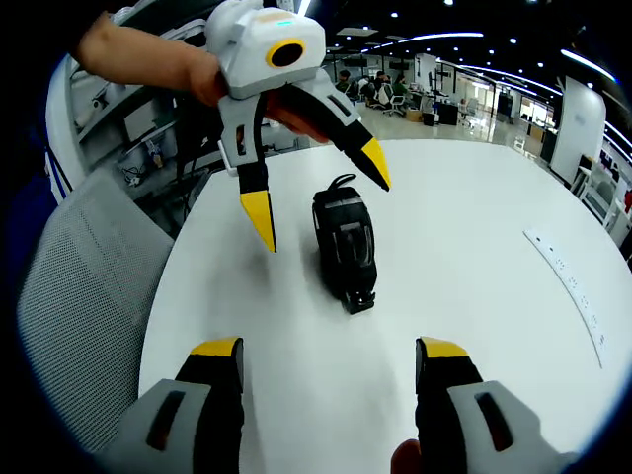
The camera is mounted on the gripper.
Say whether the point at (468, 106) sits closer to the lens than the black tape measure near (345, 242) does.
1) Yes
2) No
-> 2)
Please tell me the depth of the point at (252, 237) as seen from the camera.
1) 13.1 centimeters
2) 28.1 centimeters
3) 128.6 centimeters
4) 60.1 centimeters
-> 2)
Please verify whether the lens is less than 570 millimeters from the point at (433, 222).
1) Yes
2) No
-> 1)
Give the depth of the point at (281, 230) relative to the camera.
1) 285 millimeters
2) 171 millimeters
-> 1)
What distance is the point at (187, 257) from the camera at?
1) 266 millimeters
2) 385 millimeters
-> 1)
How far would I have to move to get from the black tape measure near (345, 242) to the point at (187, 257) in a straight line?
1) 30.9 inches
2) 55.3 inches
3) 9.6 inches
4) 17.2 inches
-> 3)
